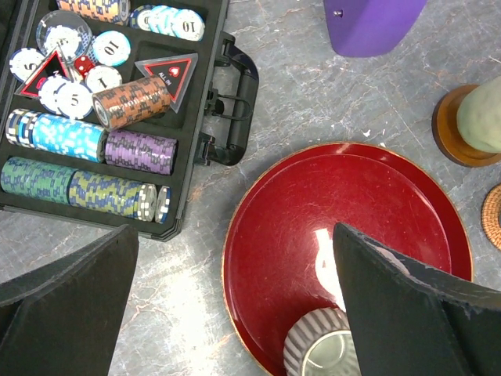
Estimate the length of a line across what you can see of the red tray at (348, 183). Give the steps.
Physical size: about 29.1 cm
Opposite edges: (225, 296), (439, 187)
Apparent size = sqrt((439 - 225)^2 + (296 - 187)^2) = 240 px
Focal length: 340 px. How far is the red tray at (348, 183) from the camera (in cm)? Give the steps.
Depth = focal length * physical size / apparent size = 340 * 29.1 / 240 = 41.2 cm
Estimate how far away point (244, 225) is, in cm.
41.0
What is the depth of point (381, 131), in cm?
44.0
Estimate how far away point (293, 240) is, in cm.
41.5
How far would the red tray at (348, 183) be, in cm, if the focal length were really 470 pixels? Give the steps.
Depth = focal length * physical size / apparent size = 470 * 29.1 / 240 = 57.0 cm
